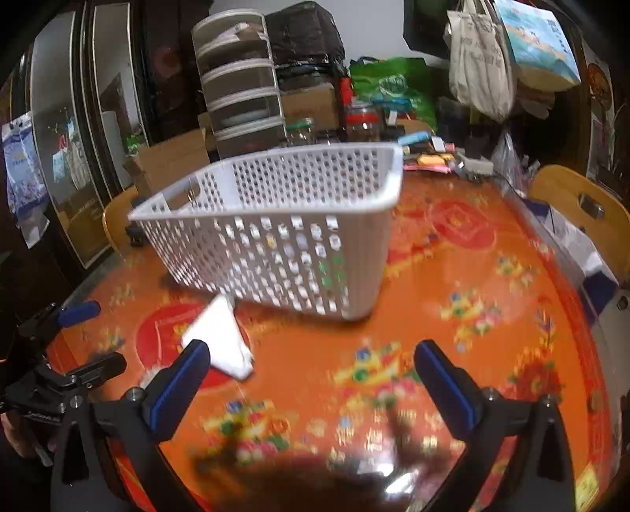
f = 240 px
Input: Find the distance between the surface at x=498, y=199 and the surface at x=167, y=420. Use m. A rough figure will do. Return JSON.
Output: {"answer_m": 0.59}
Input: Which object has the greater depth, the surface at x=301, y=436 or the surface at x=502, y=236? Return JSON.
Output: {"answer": "surface at x=502, y=236"}
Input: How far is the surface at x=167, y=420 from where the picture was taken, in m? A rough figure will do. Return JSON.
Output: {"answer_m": 0.06}
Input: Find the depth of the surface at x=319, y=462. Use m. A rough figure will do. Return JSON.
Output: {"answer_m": 0.13}
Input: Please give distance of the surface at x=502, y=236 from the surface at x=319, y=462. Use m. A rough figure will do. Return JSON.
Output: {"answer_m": 0.38}
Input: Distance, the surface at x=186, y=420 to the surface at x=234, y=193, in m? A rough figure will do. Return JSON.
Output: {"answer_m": 0.35}
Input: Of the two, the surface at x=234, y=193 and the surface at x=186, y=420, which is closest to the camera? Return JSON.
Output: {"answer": "surface at x=186, y=420"}
